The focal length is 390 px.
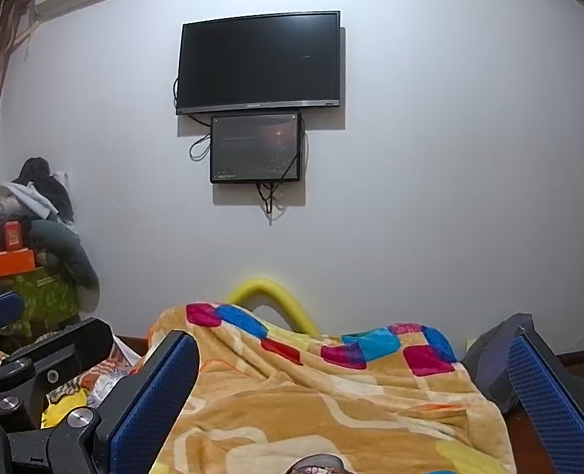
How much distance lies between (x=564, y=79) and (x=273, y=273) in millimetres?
1715

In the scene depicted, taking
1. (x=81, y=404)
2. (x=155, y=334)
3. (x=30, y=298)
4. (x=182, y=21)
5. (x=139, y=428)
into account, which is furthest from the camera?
(x=182, y=21)

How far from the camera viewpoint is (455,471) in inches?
16.42

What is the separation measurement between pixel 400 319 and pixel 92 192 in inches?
64.83

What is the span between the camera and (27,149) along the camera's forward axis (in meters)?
1.834

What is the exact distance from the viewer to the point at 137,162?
69.00 inches

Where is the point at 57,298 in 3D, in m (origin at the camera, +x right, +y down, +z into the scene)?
(-1.193, 0.307, 1.676)

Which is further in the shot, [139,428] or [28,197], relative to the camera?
[28,197]

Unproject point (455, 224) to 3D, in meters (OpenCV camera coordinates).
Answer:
(0.721, -0.056, 1.600)

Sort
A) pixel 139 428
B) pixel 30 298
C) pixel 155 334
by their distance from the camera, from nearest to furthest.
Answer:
pixel 139 428, pixel 155 334, pixel 30 298

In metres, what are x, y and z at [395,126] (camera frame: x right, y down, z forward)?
(0.438, -0.480, 1.581)

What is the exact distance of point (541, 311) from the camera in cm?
160.0

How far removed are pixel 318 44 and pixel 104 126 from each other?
3.715 feet

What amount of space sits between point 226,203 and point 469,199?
3.555 ft

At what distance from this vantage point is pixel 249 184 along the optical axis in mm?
1693

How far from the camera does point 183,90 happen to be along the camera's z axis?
5.267 feet

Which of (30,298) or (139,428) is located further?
(30,298)

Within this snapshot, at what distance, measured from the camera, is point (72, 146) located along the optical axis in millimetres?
1792

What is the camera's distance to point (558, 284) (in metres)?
1.570

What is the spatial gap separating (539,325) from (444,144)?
1.036 meters

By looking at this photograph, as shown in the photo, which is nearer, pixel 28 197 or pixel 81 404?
pixel 81 404

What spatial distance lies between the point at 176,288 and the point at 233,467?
4.669ft

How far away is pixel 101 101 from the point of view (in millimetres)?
1744
